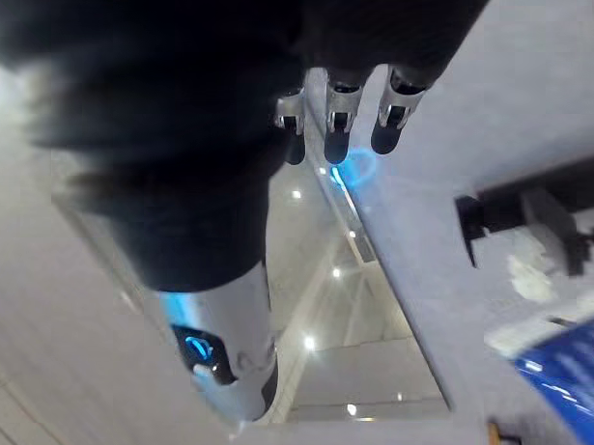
What's the distance from my viewpoint to pixel (213, 241) (centimetres)? Roughly is fine. 7 centimetres
Tell me how far it is between pixel (241, 292) and pixel (213, 241). Use centimetres. Roughly is fine. 2 centimetres
Need depth of pixel (241, 292) from the camera. Use centimetres. Roughly is fine. 8 centimetres
camera to pixel (243, 259) distance pls
Use centimetres. Roughly is fine. 7 centimetres
Pixel (243, 259) to pixel (227, 319), how far (centimetres)? Roughly is fine. 2 centimetres
Give the depth of pixel (378, 50) relative to the camera. Use centimetres. Roughly is fine. 7 centimetres
How far is pixel (227, 319) from me, looking through this camera (centimetres)? Roughly is fine. 8 centimetres
